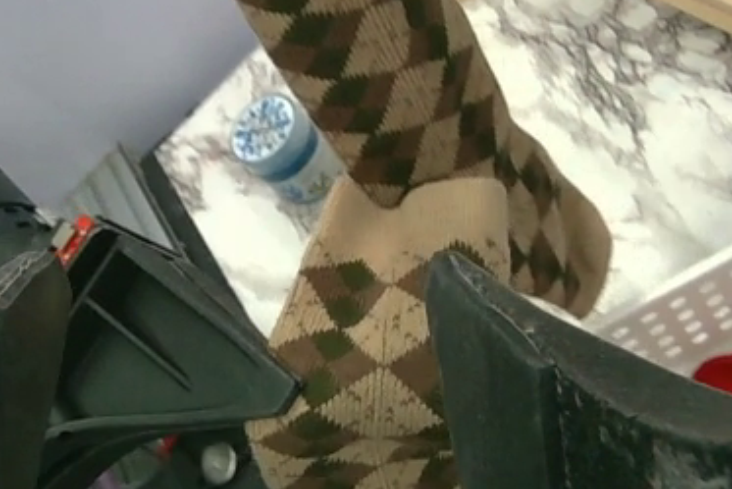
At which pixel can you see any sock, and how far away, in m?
column 371, row 63, 0.241 m

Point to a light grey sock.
I don't see a light grey sock.

